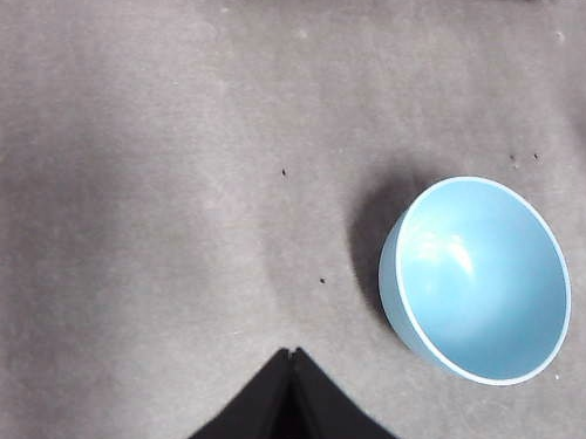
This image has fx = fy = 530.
**Question:** How far does the arm still need to advance before the fingertips are even with the bowl at [475, 283] (cm)?
**Answer:** 22.1cm

**Question:** Say whether the bowl at [475, 283] is left of the gripper. Return a boolean.
**Answer:** false

